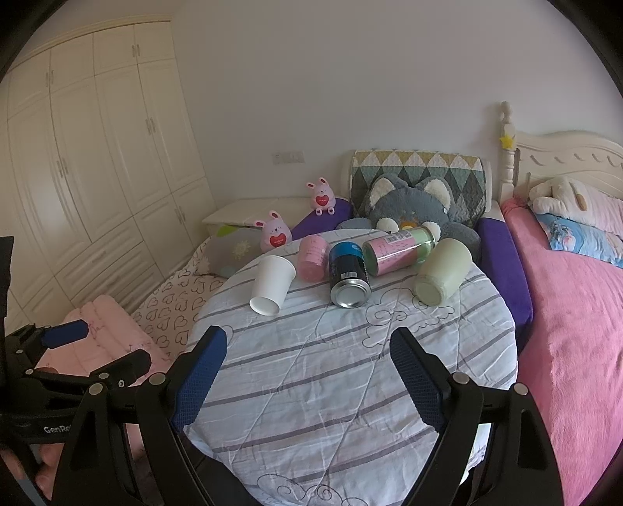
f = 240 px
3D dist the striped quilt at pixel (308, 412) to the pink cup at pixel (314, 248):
0.290m
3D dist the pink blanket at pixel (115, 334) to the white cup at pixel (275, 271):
0.870m
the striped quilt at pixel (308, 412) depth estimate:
0.251m
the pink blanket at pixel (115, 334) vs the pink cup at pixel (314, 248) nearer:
The pink cup
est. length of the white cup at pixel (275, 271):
0.104m
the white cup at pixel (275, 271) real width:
0.058m
